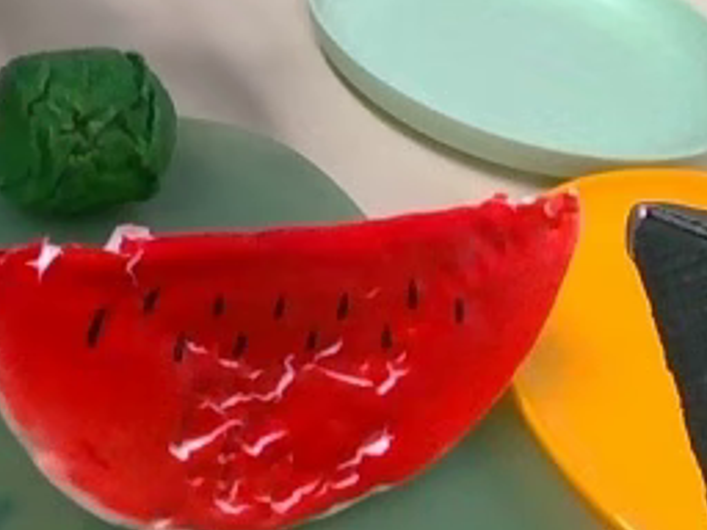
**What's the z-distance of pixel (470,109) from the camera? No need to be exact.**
Estimated at 45 centimeters.

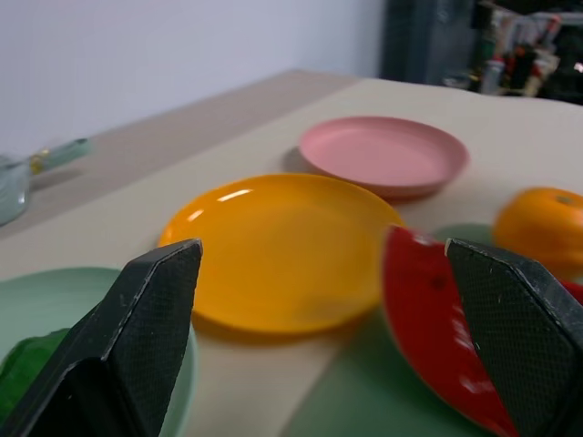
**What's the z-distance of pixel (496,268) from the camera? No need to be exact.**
Estimated at 8 centimeters.

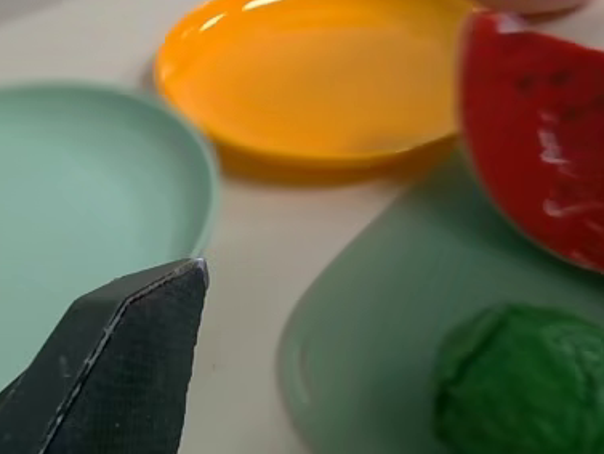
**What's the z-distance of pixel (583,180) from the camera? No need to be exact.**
Estimated at 23 centimeters.

